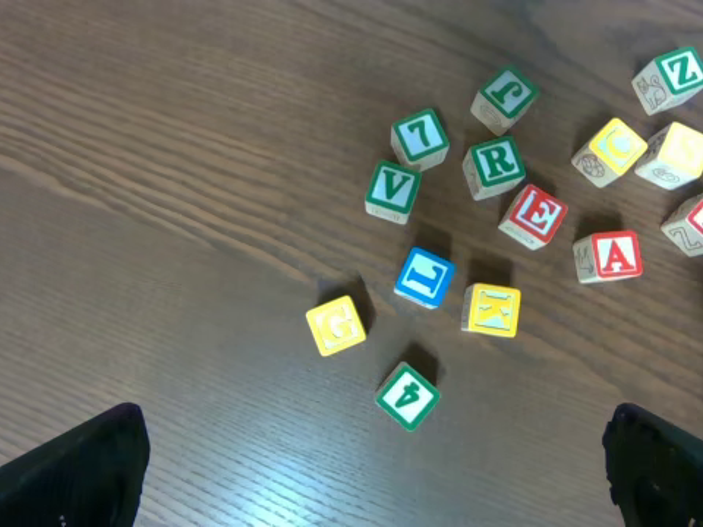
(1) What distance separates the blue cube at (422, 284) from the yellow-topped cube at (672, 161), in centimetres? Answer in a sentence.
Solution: The distance of the blue cube at (422, 284) from the yellow-topped cube at (672, 161) is about 18.4 cm.
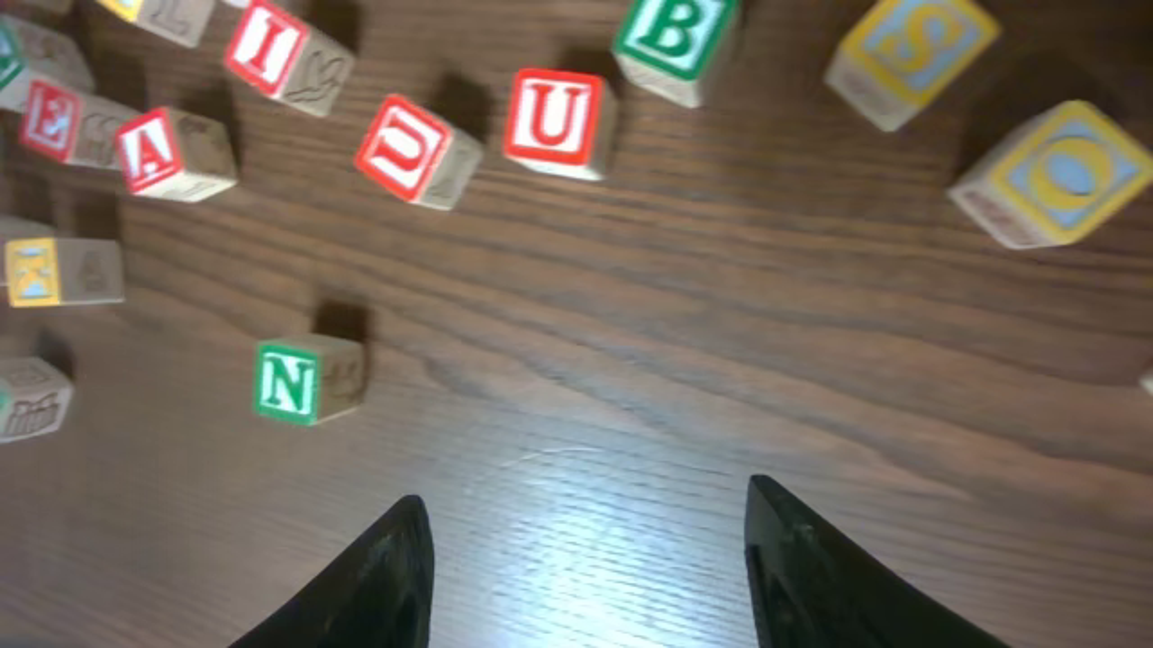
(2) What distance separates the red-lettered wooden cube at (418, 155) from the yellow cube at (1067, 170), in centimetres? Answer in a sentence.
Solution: The distance of the red-lettered wooden cube at (418, 155) from the yellow cube at (1067, 170) is about 19.8 cm.
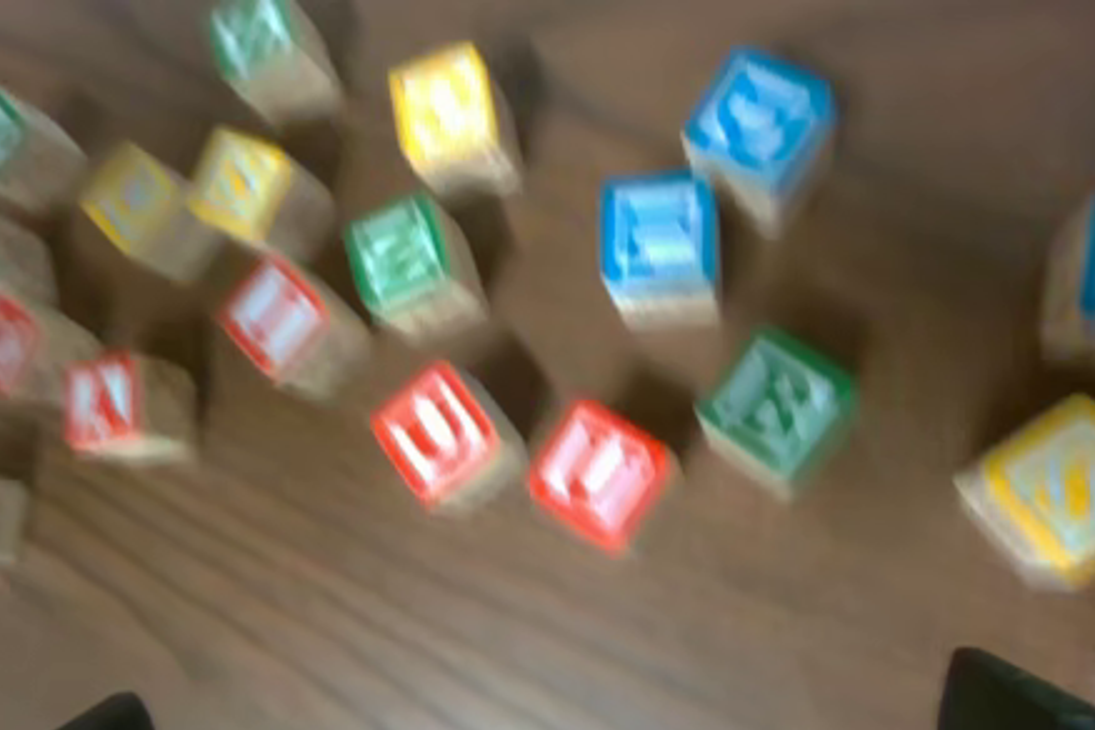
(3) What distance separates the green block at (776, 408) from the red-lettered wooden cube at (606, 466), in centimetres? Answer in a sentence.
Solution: The distance of the green block at (776, 408) from the red-lettered wooden cube at (606, 466) is about 4.6 cm.
